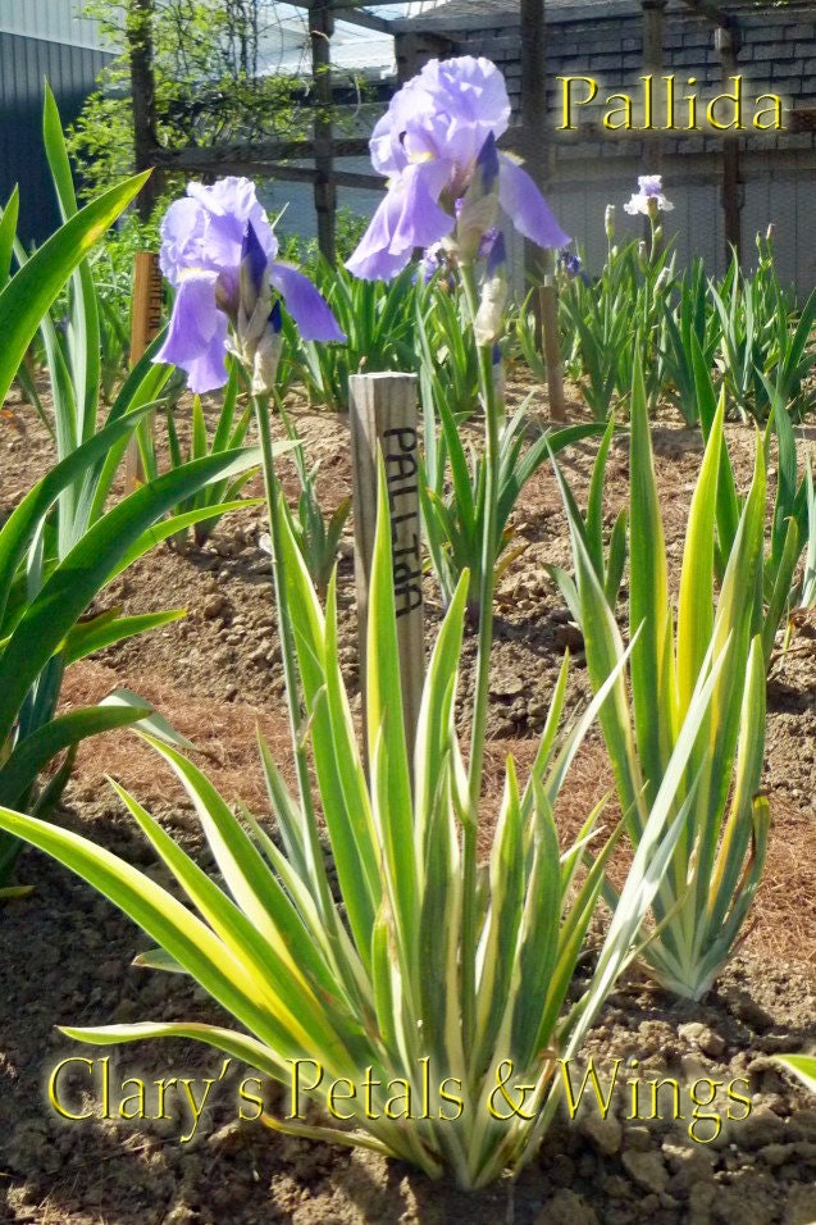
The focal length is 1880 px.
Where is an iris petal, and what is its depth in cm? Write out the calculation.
Pixel: (404, 222)
Edges: (364, 278), (447, 162)
Apparent size = √((447 − 364)² + (278 − 162)²) = 143 px
Actual size ≈ 7.1 cm
Depth = focal length × actual size / apparent size = 1880 × 7.1 / 143 = 93.3 cm
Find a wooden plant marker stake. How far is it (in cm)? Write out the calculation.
Pixel: (402, 481)
Edges: (379, 377), (410, 757)
Apparent size = √((410 − 379)² + (757 − 377)²) = 381 px
Actual size ≈ 25.8 cm
Depth = focal length × actual size / apparent size = 1880 × 25.8 / 381 = 127.3 cm
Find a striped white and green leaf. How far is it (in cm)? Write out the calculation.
Pixel: (673, 691)
Edges: (637, 373), (703, 993)
Apparent size = √((703 − 637)² + (993 − 373)²) = 624 px
Actual size ≈ 40.8 cm
Depth = focal length × actual size / apparent size = 1880 × 40.8 / 624 = 122.9 cm
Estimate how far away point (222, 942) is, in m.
1.052
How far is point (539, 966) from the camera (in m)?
1.049
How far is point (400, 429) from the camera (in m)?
1.266
